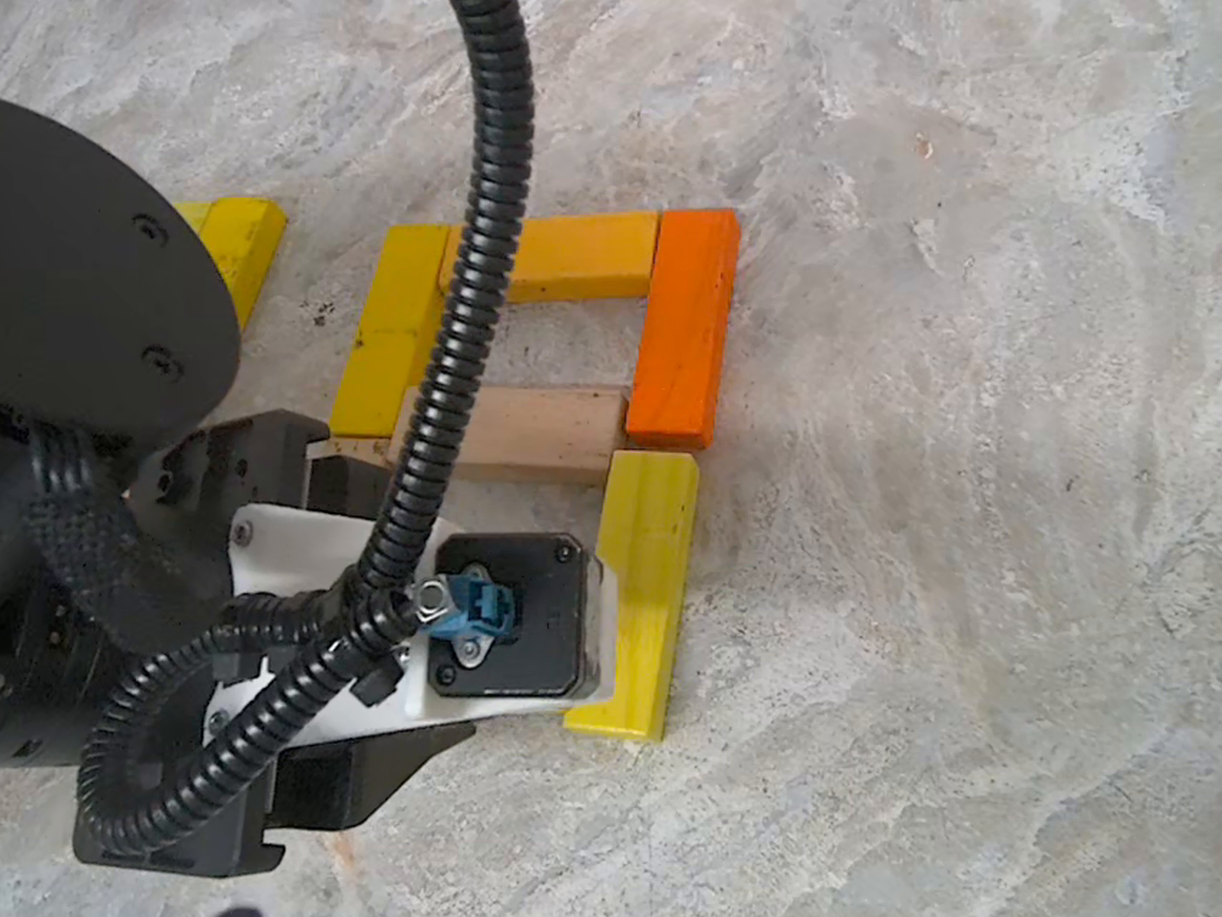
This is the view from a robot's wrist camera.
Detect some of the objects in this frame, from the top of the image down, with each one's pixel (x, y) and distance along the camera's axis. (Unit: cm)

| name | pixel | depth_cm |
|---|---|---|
| yellow wooden block | [242, 235] | 41.7 |
| yellow wooden block | [605, 255] | 37.9 |
| yellow wooden block | [394, 331] | 37.7 |
| orange wooden block | [675, 386] | 34.4 |
| yellow wooden block | [648, 517] | 32.5 |

